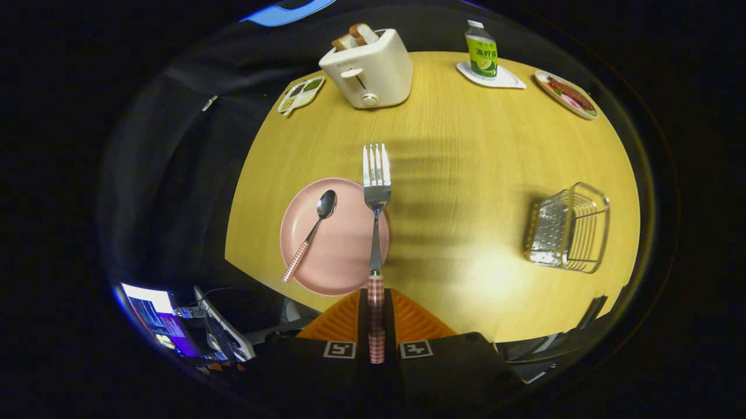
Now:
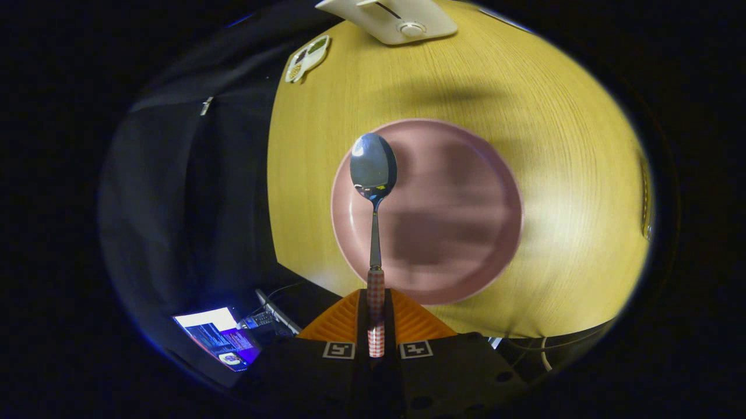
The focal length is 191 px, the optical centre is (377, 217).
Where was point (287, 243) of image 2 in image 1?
[237, 242]
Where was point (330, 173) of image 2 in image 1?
[287, 198]
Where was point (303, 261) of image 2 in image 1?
[246, 258]
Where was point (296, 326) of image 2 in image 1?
[230, 326]
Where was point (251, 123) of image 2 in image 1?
[237, 133]
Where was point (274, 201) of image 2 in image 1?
[236, 207]
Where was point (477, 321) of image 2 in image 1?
hidden
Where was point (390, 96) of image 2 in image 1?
[338, 150]
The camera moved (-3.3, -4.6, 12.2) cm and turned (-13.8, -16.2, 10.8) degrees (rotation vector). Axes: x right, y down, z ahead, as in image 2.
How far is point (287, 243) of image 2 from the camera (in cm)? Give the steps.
Same point in image 1: (237, 242)
Lens distortion: too large to triangulate
Estimated depth ≈ 43.4 cm
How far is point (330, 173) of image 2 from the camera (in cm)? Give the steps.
Same point in image 1: (287, 198)
Lens distortion: too large to triangulate
Estimated depth ≈ 29.1 cm
